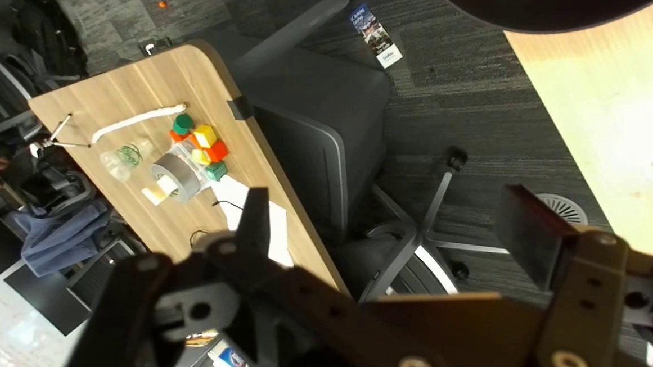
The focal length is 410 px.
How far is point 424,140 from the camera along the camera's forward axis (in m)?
1.403

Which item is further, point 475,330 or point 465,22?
point 465,22

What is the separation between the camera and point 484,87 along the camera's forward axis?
1191mm

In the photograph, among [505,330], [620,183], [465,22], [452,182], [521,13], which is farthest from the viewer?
[452,182]

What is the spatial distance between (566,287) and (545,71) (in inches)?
11.18

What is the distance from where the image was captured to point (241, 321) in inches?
4.26

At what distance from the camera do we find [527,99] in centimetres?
114.1

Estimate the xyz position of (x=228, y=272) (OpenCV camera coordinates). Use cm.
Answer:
(-2.3, 2.1, 9.7)

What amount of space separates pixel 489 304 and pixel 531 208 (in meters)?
0.056

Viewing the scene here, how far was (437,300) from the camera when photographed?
94 millimetres

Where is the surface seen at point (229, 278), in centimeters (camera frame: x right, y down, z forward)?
(-2.3, 2.2, 9.6)

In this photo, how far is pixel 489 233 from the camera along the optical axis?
4.813ft

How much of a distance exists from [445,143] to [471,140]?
8.7 cm

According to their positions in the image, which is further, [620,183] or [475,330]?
[620,183]

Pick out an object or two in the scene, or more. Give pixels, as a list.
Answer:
- black bowl [557, 5]

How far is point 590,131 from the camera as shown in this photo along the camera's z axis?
32.8cm

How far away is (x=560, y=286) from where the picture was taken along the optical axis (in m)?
0.088

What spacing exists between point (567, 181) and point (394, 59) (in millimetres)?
625
